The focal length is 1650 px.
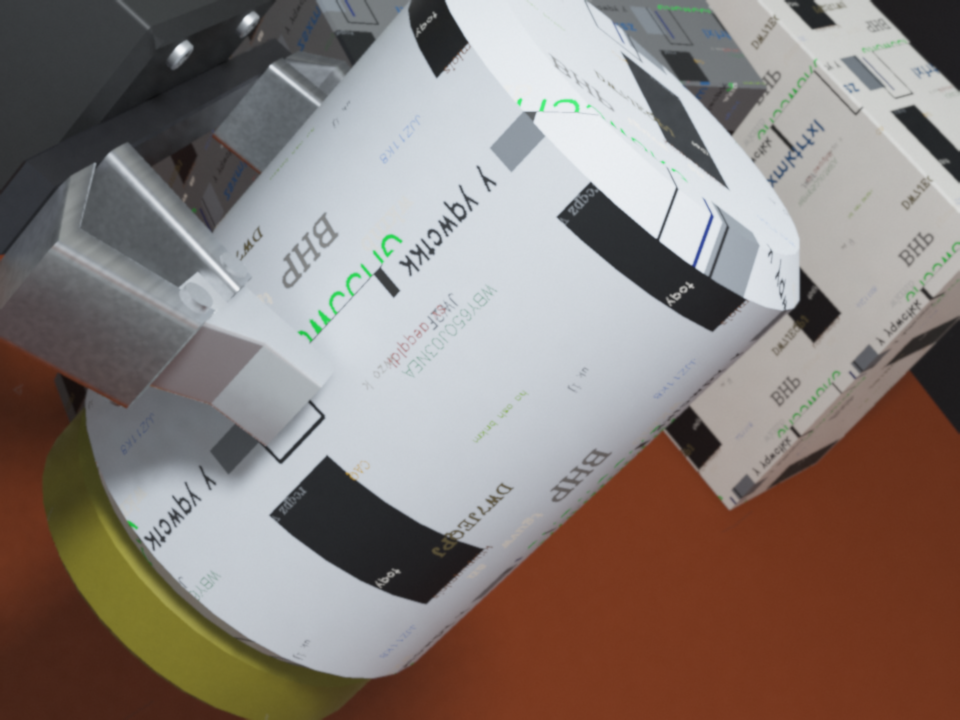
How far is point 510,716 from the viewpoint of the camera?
0.53m

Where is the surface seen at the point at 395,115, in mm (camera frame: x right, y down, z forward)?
(-12, -36, 243)

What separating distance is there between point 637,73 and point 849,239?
0.32 metres

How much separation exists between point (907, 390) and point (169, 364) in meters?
0.58

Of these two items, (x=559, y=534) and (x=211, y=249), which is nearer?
(x=211, y=249)

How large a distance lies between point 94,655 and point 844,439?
14.12 inches

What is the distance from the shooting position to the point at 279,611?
26.3cm

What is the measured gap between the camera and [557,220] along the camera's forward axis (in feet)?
0.76

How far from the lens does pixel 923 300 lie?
22.24 inches

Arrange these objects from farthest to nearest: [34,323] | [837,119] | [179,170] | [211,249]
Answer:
1. [837,119]
2. [179,170]
3. [211,249]
4. [34,323]

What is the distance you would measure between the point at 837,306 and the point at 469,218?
377mm

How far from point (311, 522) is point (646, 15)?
0.821 feet

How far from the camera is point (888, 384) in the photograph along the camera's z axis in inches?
25.45

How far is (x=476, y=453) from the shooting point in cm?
24.9

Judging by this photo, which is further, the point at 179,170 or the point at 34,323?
the point at 179,170

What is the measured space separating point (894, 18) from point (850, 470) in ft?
1.13

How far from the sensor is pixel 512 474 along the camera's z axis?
253 millimetres

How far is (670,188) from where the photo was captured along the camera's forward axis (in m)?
0.23

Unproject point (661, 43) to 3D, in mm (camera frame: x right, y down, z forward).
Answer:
(50, -87, 455)

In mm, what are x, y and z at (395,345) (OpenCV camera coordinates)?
(-12, -2, 243)

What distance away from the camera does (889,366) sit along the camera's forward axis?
2.020ft

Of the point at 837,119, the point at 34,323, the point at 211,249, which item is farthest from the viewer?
the point at 837,119

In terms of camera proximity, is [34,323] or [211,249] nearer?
[34,323]
